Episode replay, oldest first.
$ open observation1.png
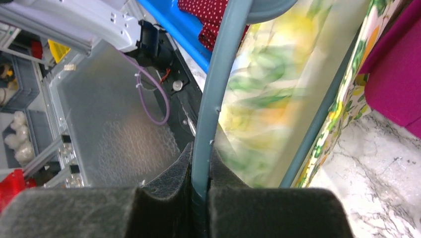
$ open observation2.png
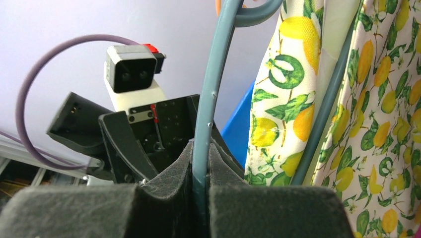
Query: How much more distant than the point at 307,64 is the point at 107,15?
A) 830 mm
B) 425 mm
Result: B
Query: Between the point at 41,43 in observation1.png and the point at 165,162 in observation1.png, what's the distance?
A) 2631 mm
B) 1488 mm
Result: A
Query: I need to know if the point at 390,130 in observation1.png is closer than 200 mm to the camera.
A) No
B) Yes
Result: A
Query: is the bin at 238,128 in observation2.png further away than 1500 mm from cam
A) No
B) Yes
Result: A
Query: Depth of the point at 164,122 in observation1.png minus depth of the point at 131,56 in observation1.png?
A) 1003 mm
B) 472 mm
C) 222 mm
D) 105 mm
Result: D
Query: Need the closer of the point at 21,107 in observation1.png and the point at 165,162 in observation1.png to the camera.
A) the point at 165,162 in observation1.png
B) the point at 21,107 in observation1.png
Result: A
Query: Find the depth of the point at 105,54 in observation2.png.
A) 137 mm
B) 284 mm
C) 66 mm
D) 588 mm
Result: D
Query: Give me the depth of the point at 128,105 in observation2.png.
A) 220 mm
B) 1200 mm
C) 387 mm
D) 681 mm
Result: A
